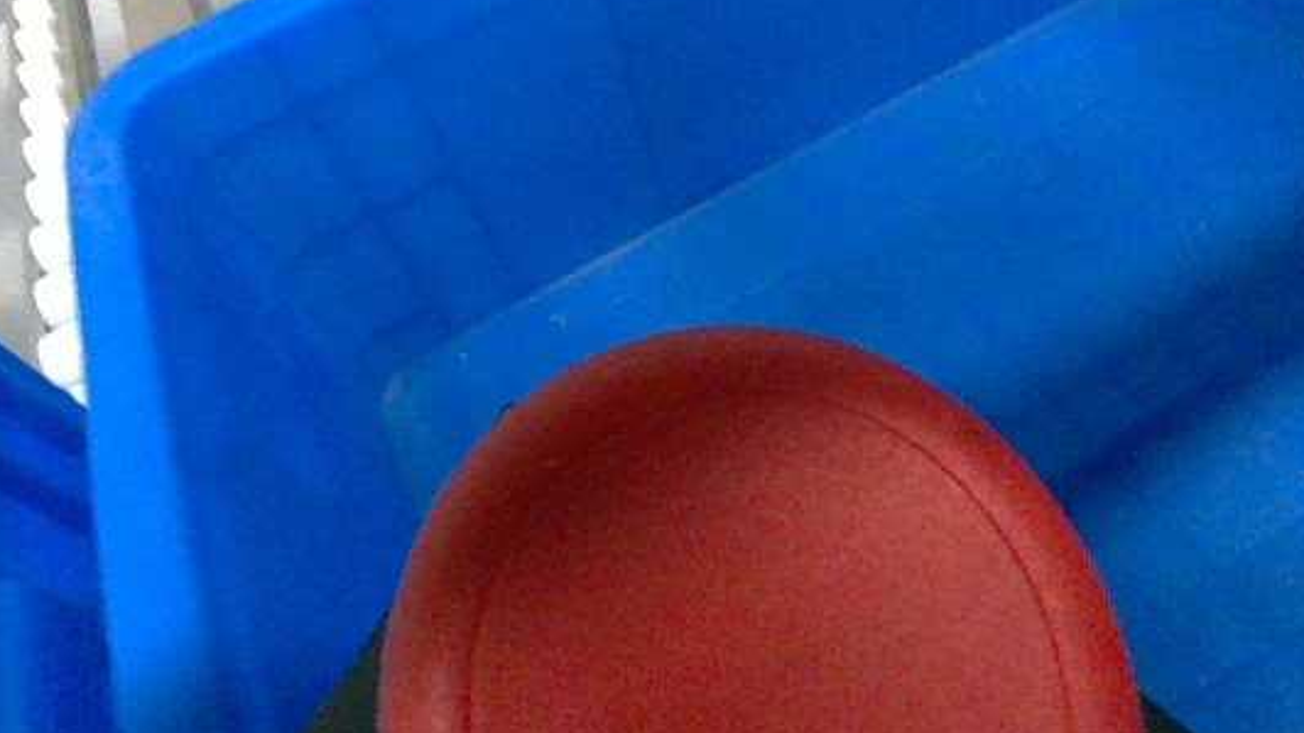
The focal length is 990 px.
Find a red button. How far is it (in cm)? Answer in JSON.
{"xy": [763, 577], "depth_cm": 6.3}
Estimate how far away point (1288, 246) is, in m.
0.324
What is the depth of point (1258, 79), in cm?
35.9
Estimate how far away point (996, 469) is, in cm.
6.6
